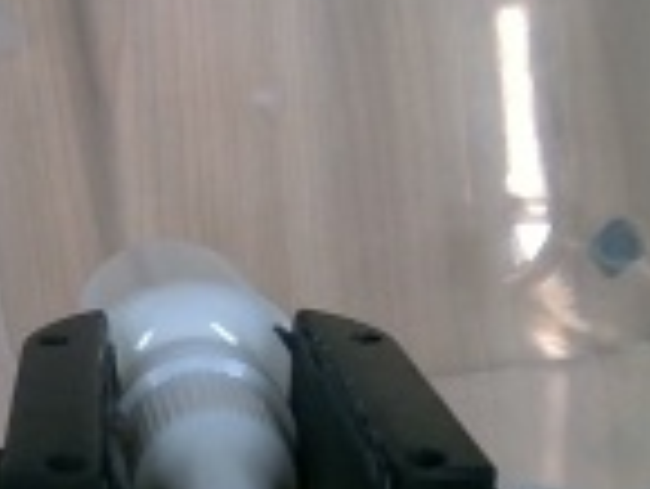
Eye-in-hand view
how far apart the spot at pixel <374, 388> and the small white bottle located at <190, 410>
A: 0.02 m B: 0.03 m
A
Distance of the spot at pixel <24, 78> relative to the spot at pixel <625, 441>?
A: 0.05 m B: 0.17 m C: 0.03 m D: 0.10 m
B
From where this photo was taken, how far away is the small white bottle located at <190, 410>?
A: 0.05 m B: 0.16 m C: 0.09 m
C
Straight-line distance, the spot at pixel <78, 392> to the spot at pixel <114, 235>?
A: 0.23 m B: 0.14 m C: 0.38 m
B
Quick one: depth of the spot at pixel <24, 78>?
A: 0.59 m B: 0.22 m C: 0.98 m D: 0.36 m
B
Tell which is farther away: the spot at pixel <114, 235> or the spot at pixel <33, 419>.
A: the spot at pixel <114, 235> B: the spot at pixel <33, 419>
A
